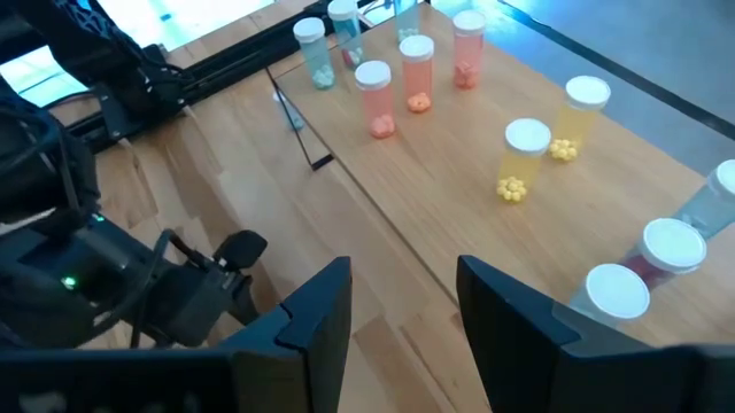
(1) Of the two ends of the x-interval covering the pink-filled bottle at (373, 70) and the white cap at (526, 131), which, left or right, is set by the pink-filled bottle at (373, 70)?
Solution: left
(2) Suppose a hand presses on the camera-view right side of the white-capped pink bottle at (467, 21) and shoves it sideways; will the white-capped pink bottle at (467, 21) go away from the gripper or toward the gripper?
Solution: toward the gripper
(3) Reading this photo left to right like a line of text, which comes first, the pink-filled bottle at (373, 70) or the white cap at (526, 131)?
Solution: the pink-filled bottle
(4) In standard image coordinates, where y grows downward, which of the white cap at (526, 131) or the white-capped pink bottle at (467, 21) has the smaller y value?
Solution: the white-capped pink bottle
(5) In a Cartesian frame with y pointing up over the image, would subtracting the y of the white-capped pink bottle at (467, 21) from the y of the white cap at (526, 131) give a positive or negative number?
Solution: negative
